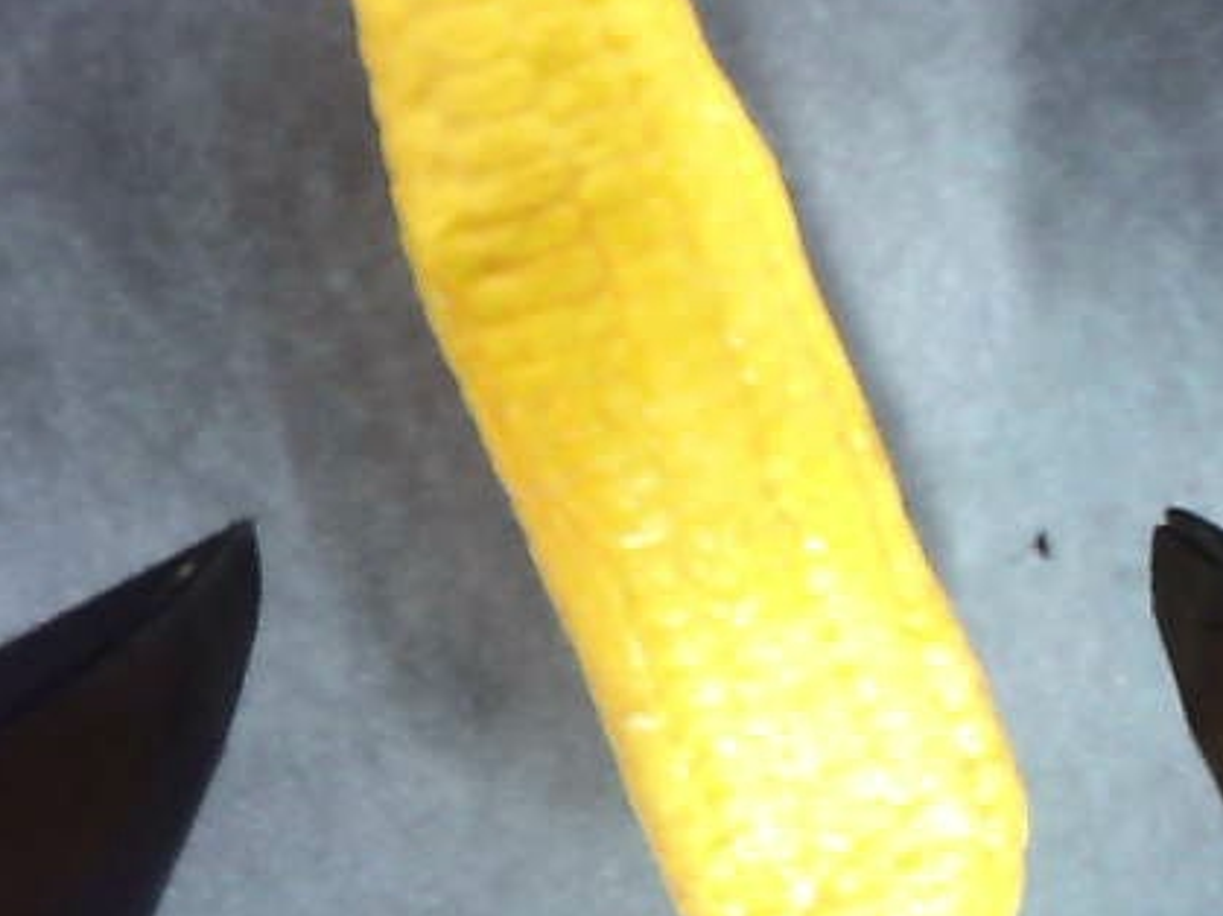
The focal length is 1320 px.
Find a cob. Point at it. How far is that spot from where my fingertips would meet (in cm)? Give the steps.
Where the fingertips would meet: pixel (709, 561), depth ≈ 13.3 cm
Cob: pixel (681, 439), depth ≈ 13.1 cm
Ahead = object depth - fingertip depth = 13.1 - 13.3 = -0.2 cm
Right of the fingertips ≈ -0.3 cm
Down from the fingertips ≈ -1.2 cm
Distance = √(ahead² + right² + down²) = √((-0.2)² + (-0.3)² + (-1.2)²) = 1.3 cm
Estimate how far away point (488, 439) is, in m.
0.137
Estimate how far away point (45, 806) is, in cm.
9.5
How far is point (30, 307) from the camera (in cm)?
15.6
